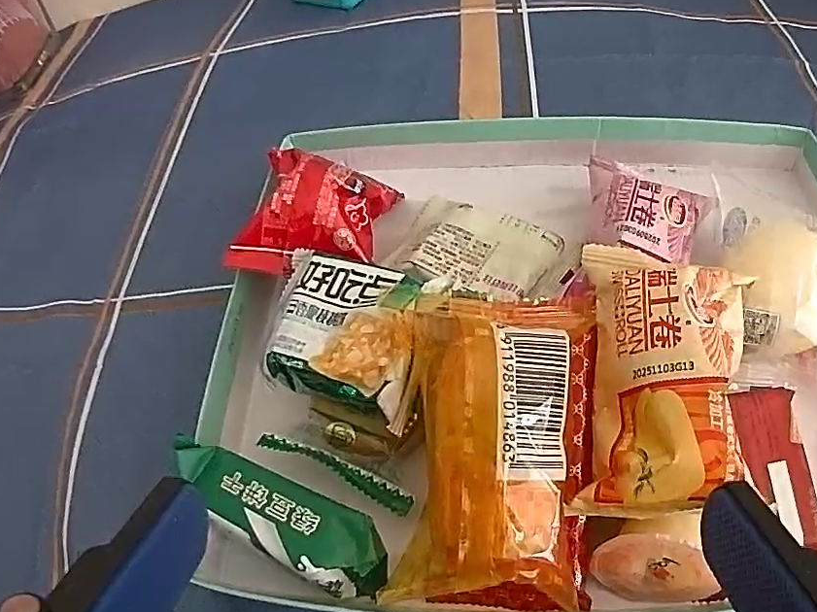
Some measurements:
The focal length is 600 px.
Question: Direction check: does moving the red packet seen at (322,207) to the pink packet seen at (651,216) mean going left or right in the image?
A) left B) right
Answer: B) right

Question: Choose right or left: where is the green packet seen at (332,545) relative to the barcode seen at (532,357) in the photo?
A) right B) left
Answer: B) left

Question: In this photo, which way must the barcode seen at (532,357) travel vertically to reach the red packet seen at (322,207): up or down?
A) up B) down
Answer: A) up

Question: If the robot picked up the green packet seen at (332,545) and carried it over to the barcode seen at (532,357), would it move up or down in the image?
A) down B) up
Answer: B) up

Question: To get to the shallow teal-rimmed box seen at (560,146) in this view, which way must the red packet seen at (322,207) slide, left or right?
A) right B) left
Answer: A) right

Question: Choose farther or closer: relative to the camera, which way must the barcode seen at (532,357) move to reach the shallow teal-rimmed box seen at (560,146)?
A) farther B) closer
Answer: A) farther

